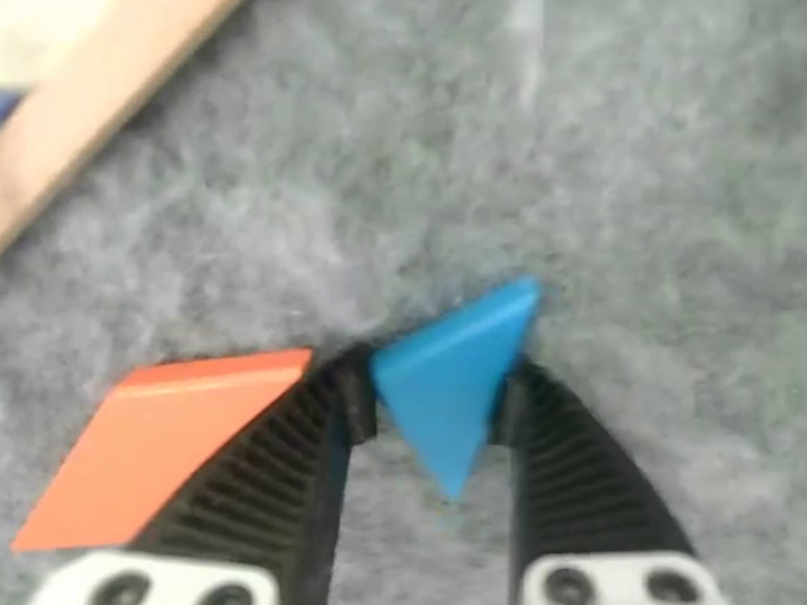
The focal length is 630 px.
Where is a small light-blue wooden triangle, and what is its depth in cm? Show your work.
Pixel: (454, 340)
Edge pixels: (384, 348), (499, 391)
Apparent size = sqrt((499 - 384)**2 + (391 - 348)**2) = 123 px
True size ~ 2.3 cm
Depth = focal length * true size / apparent size = 630 * 2.3 / 123 = 11.8 cm
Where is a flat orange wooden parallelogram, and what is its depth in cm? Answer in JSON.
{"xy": [157, 439], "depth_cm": 12.1}
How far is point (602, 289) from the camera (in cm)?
11.8
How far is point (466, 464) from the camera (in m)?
0.127
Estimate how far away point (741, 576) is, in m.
0.152
